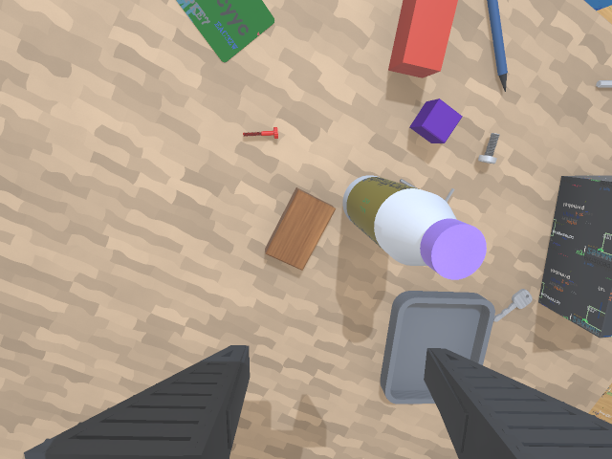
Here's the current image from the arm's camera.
on the wrist cam picture how far up or down is the block at <435, 121> from where the fingers aim
86 millimetres up
In this wrist-cam shot, is the bolt at <490, 150> right of the fingers?
yes
how far should the hand go to the side and up or down to be in front of point <484, 190>
162 millimetres right / 24 millimetres up
Which is nearer the gripper, the block at <422, 36> or point <580, 307>?
the block at <422, 36>
In a straight line, how far is the bolt at <264, 133> from the fingertips?
223 millimetres
Point <382, 64> on the left side of the tool?
no
